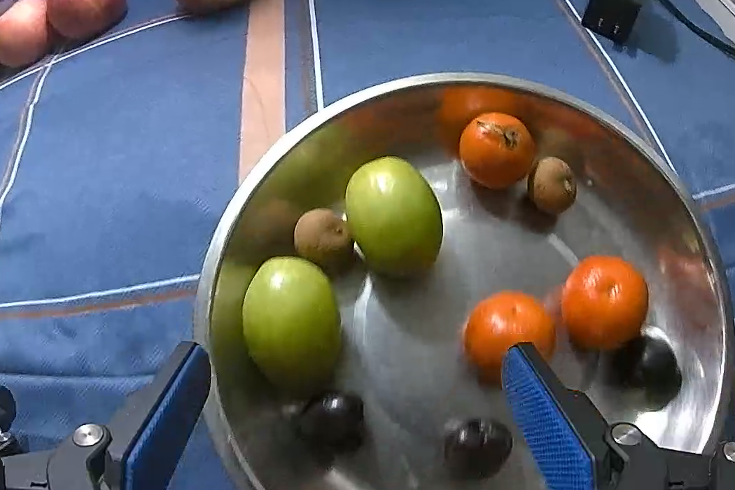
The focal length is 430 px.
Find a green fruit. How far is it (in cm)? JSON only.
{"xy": [395, 220], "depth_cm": 16.6}
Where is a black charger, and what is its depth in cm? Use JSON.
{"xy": [613, 8], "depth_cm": 23.2}
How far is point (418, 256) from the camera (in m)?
0.170
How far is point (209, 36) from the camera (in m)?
0.274
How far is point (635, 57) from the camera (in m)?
0.245
